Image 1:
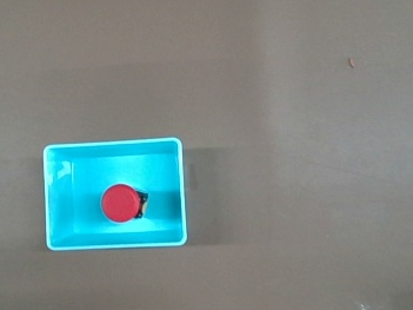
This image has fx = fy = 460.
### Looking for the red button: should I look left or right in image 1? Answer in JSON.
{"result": "left"}

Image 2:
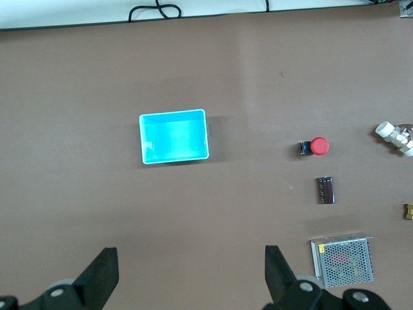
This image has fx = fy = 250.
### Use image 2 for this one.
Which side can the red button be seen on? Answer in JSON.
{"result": "right"}

